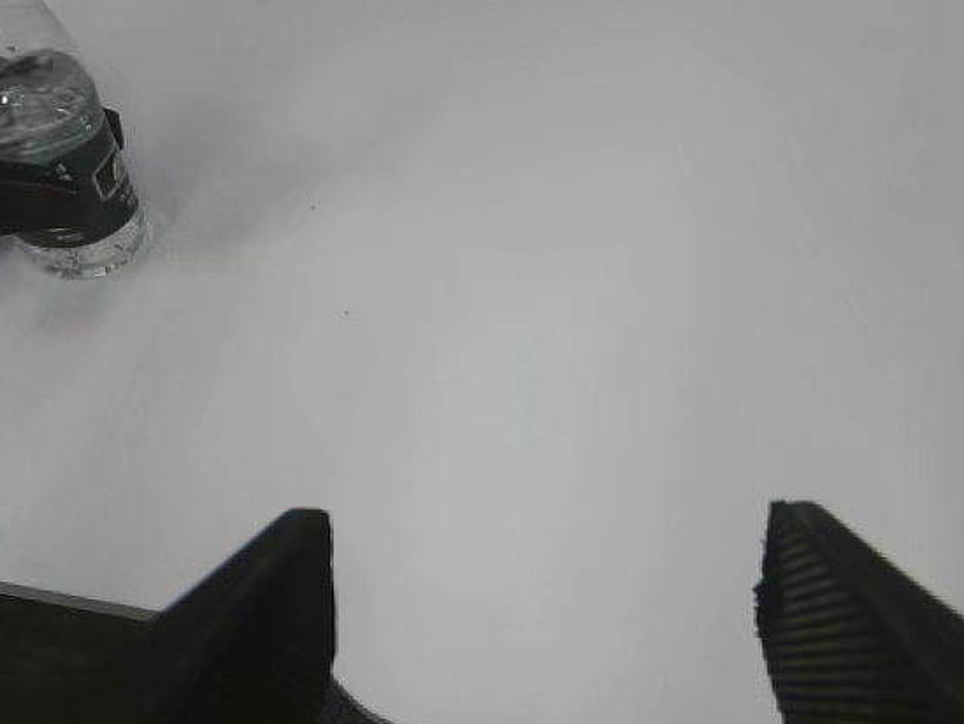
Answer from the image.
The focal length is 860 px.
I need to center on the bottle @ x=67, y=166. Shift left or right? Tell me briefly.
Easy: left.
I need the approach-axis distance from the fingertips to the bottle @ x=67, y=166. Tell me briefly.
12.0 inches or so.
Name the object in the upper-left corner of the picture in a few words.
A clear bottle with a dark label
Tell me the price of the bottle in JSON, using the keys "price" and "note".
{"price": null, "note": "The price can't be told from the photo."}
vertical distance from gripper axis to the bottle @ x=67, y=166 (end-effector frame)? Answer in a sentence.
You need 0.1 inches up.
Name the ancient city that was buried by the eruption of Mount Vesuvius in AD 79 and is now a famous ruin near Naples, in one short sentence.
The city was Pompeii.
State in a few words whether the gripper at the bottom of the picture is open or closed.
It is open
